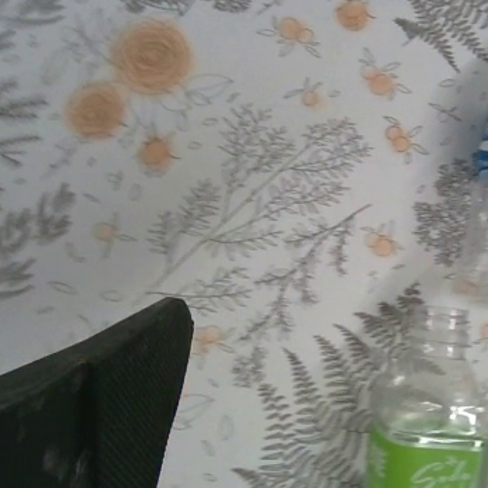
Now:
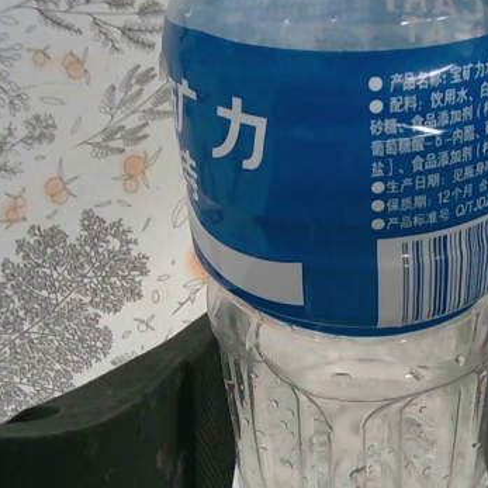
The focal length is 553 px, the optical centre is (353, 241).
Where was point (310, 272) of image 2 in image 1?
moved
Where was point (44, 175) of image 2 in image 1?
out of view
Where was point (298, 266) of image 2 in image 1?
moved
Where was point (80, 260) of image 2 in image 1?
out of view
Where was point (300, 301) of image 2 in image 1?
moved
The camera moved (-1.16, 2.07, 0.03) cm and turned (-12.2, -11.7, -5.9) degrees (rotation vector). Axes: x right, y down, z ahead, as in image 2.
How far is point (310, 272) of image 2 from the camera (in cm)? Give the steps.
In image 1: it moved, so can't triangulate
Depth: about 8.0 cm
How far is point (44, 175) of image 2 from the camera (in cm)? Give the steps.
In image 1: out of view, so can't triangulate
Depth: about 31.0 cm
